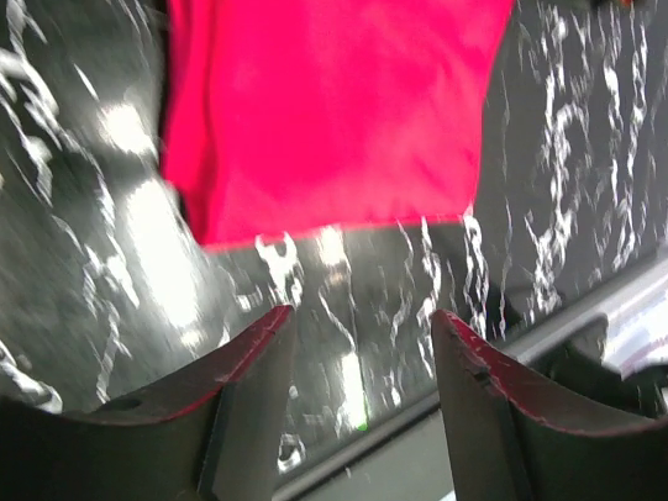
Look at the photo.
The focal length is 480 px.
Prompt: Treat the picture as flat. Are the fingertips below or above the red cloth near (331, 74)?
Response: below

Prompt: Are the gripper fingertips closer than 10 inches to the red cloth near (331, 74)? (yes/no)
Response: yes

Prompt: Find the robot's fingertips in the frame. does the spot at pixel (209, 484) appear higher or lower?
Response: lower

